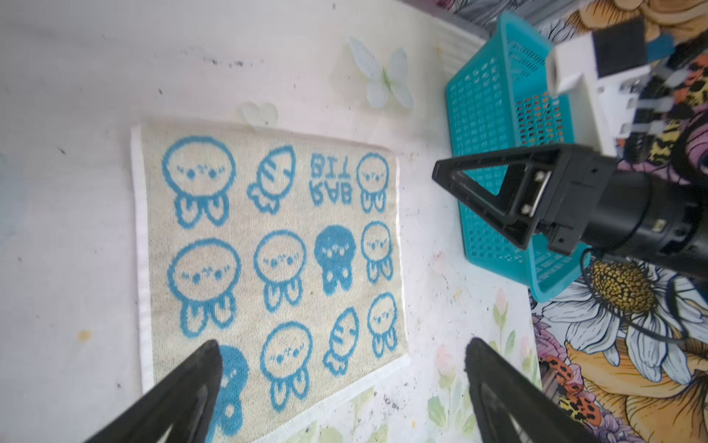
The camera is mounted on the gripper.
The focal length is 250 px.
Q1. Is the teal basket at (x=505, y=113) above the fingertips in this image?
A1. yes

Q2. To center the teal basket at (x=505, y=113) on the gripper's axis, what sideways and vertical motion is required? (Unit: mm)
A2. right: 207, up: 53

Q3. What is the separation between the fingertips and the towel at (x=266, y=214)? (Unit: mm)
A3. 162

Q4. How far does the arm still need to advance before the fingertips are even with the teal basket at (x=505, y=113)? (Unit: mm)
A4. 269

